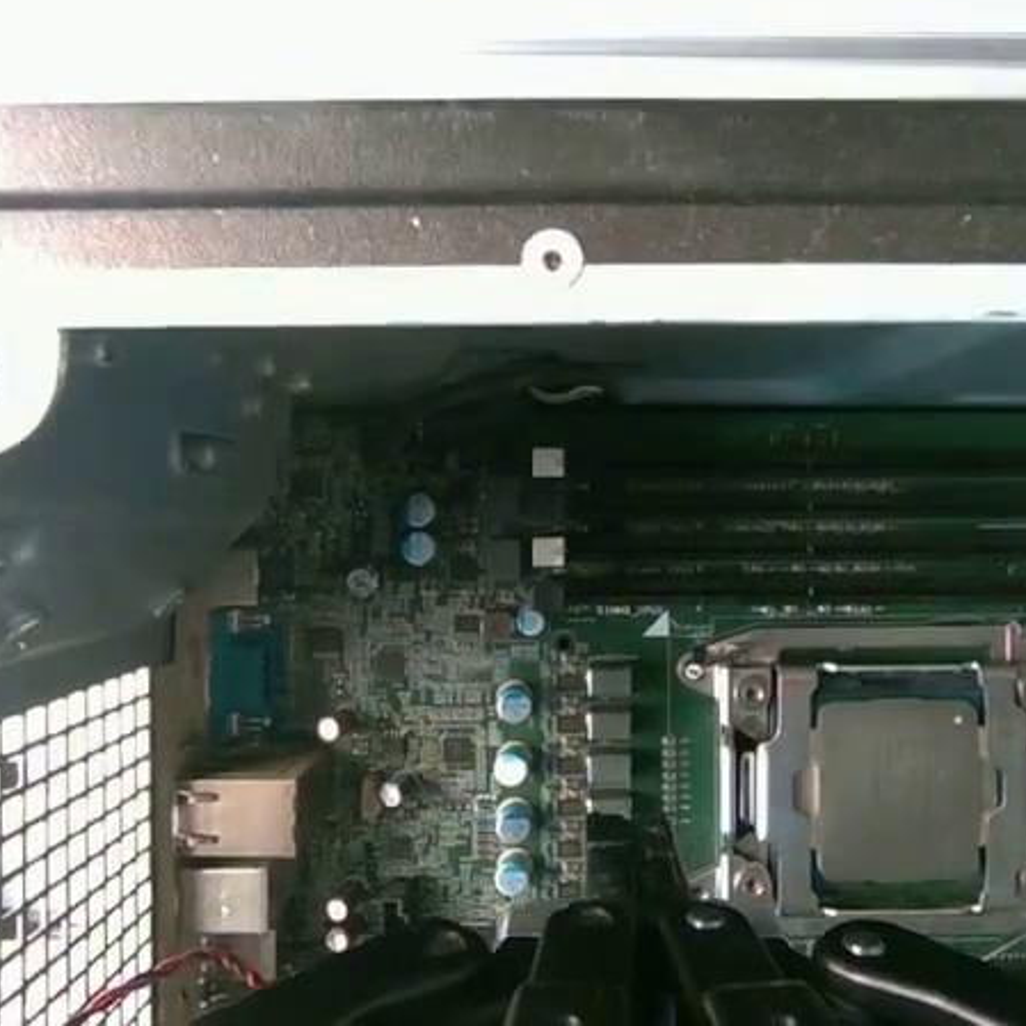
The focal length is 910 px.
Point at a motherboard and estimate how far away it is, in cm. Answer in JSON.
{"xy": [942, 672], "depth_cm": 21.9}
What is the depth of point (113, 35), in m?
0.073
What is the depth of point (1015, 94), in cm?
7.4
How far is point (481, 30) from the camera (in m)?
0.073
